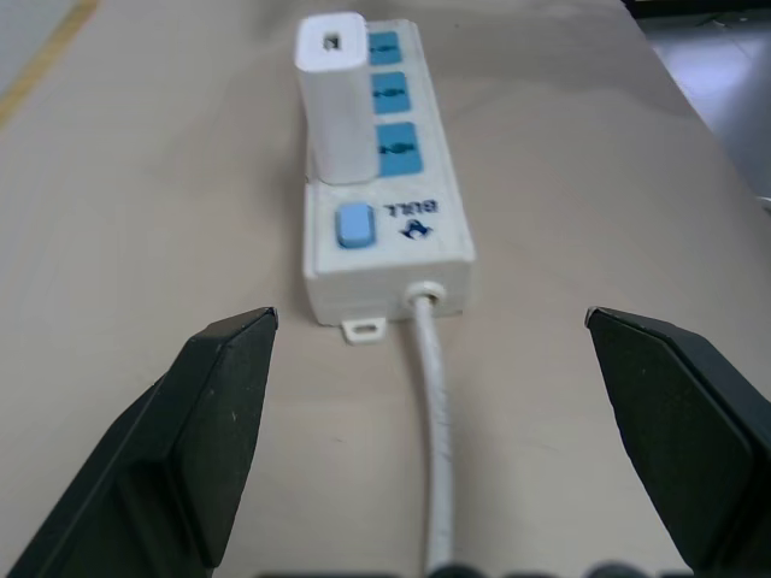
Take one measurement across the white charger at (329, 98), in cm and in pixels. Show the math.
Real span: about 2.3 cm
Endpoints: (302, 101), (372, 95)
Span in the image = sqrt((372 - 302)^2 + (101 - 95)^2) = 70 px
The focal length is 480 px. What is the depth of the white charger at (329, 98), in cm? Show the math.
Distance from the camera = focal length * real span / span in the image = 480 * 2.3 / 70 = 15.8 cm
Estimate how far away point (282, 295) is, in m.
0.198
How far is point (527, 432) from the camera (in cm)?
16.1
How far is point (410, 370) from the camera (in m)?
0.176
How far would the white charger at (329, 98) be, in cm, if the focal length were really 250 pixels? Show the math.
Distance from the camera = focal length * real span / span in the image = 250 * 2.3 / 70 = 8.2 cm
